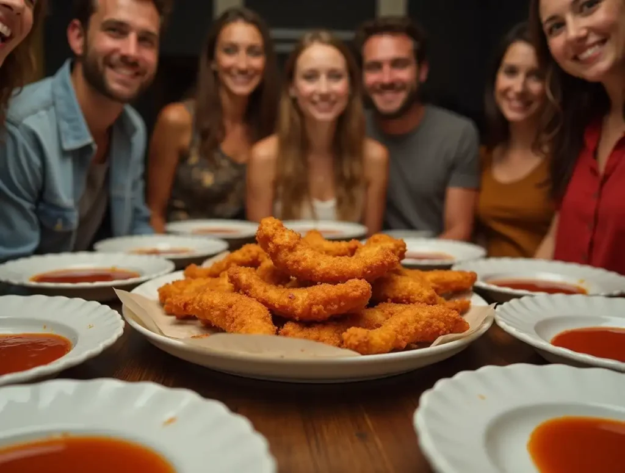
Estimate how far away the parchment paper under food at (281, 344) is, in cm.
32.7
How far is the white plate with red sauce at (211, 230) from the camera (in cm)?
107.1
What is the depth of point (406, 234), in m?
1.21
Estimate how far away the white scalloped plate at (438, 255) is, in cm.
83.9
